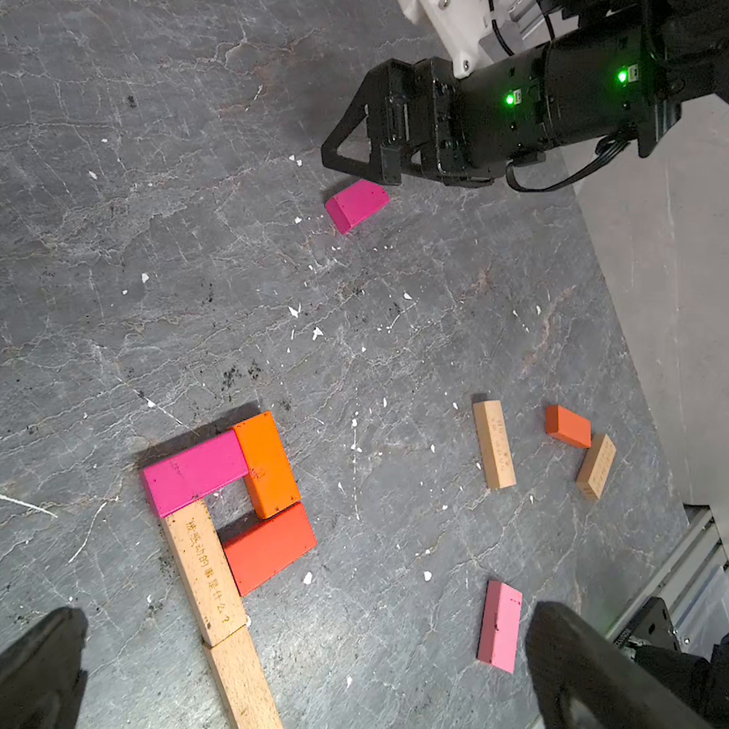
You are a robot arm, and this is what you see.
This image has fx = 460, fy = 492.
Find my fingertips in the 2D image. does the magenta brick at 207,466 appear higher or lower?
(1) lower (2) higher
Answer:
(2) higher
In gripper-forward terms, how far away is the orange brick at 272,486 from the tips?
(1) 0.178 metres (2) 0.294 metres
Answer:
(1) 0.178 metres
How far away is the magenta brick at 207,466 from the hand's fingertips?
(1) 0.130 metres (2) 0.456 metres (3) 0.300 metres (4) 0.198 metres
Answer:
(4) 0.198 metres
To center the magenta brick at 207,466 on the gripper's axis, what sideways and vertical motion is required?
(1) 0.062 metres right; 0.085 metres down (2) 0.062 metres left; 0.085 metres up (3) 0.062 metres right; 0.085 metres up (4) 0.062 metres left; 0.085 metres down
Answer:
(4) 0.062 metres left; 0.085 metres down
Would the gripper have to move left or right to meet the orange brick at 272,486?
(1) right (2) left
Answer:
(2) left
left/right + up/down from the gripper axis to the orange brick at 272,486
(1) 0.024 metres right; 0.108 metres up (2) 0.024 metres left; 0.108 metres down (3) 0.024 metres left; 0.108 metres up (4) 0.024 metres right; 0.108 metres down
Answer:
(2) 0.024 metres left; 0.108 metres down
